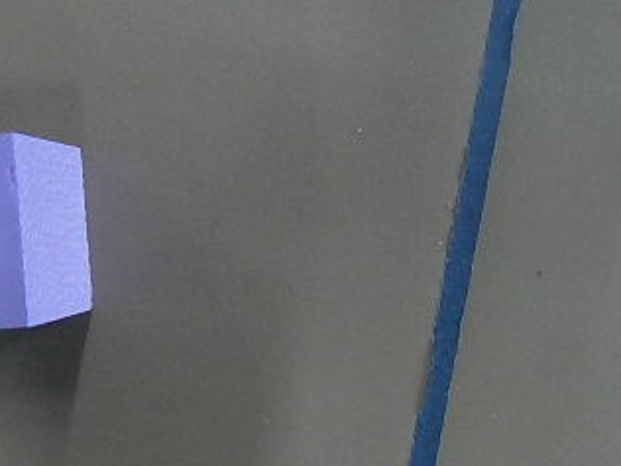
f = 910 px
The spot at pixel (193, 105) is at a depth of 14 in.
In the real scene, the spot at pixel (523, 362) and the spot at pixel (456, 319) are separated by 1 in, point to point.
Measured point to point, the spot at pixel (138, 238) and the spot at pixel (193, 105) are 2 in apart.
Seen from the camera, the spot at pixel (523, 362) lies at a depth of 13 in.
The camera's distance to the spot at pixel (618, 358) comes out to 13 in.
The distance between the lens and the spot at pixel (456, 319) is 13 in.
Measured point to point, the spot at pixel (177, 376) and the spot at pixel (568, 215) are 6 in apart.
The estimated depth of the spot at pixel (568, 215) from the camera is 13 in.
